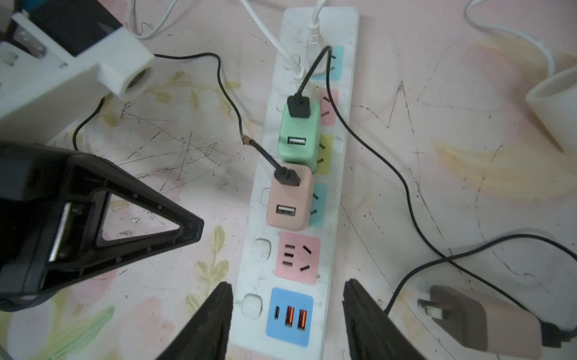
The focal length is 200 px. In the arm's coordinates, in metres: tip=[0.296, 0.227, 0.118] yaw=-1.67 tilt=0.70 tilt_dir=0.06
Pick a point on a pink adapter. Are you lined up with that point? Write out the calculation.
Pink adapter: pixel (290, 202)
Spot straight below the gripper: (298, 265)
Offset right in the image ≈ -0.003 m
Offset up in the image ≈ 0.044 m
Image right, in the arm's axes = (cos(yaw), sin(yaw)) = (cos(-1.67), sin(-1.67)) = (-0.099, -0.995)
Image up, in the arm's axes = (-sin(yaw), cos(yaw)) = (0.995, -0.099)
Move = offset right * image right + offset up * image up = -0.003 * (-0.099, -0.995) + 0.044 * (0.995, -0.099) = (0.044, -0.001) m
Target = tip + move = (0.296, 0.227) + (0.044, -0.001) = (0.340, 0.226) m
Length of the move = sqrt(0.044^2 + (-0.001)^2) = 0.044 m
Lined up (within 0.02 m)? 0.044 >= 0.02, so no
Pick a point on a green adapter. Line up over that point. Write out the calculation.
Green adapter: pixel (300, 136)
Spot straight below the gripper: (298, 265)
Offset right in the image ≈ 0.004 m
Offset up in the image ≈ 0.089 m
Image right, in the arm's axes = (cos(yaw), sin(yaw)) = (cos(-1.67), sin(-1.67)) = (-0.099, -0.995)
Image up, in the arm's axes = (-sin(yaw), cos(yaw)) = (0.995, -0.099)
Move = offset right * image right + offset up * image up = 0.004 * (-0.099, -0.995) + 0.089 * (0.995, -0.099) = (0.088, -0.013) m
Target = tip + move = (0.296, 0.227) + (0.088, -0.013) = (0.384, 0.214) m
Length of the move = sqrt(0.088^2 + (-0.013)^2) = 0.089 m
Lined up before moving (within 0.02 m)? 0.089 >= 0.02, so no
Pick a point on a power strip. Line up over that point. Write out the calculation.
Power strip: pixel (343, 31)
Spot straight below the gripper: (298, 265)
Offset right in the image ≈ 0.047 m
Offset up in the image ≈ 0.211 m
Image right, in the arm's axes = (cos(yaw), sin(yaw)) = (cos(-1.67), sin(-1.67)) = (-0.099, -0.995)
Image up, in the arm's axes = (-sin(yaw), cos(yaw)) = (0.995, -0.099)
Move = offset right * image right + offset up * image up = 0.047 * (-0.099, -0.995) + 0.211 * (0.995, -0.099) = (0.205, -0.068) m
Target = tip + move = (0.296, 0.227) + (0.205, -0.068) = (0.501, 0.159) m
Length of the move = sqrt(0.205^2 + (-0.068)^2) = 0.216 m
Lined up before moving (within 0.02 m)? 0.216 >= 0.02, so no
